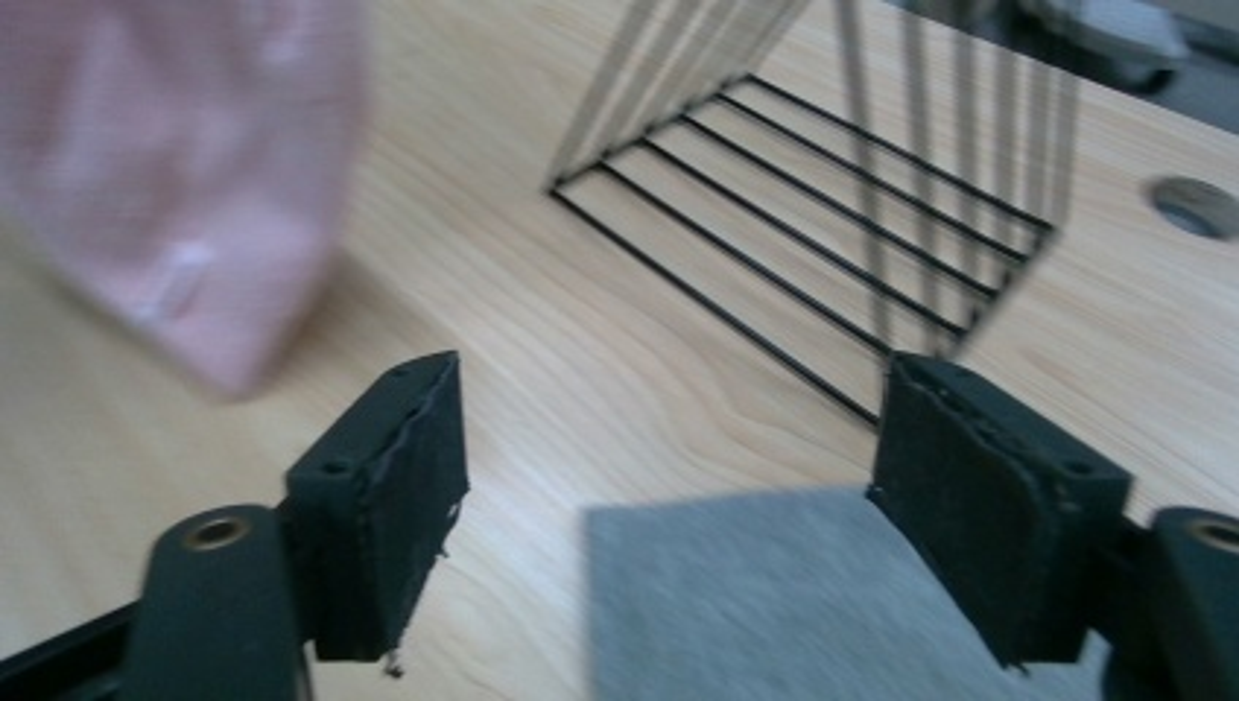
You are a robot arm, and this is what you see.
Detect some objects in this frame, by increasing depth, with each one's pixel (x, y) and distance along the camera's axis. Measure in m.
- gray cloth: [775, 597], 0.196 m
- black wire rack: [831, 243], 0.298 m

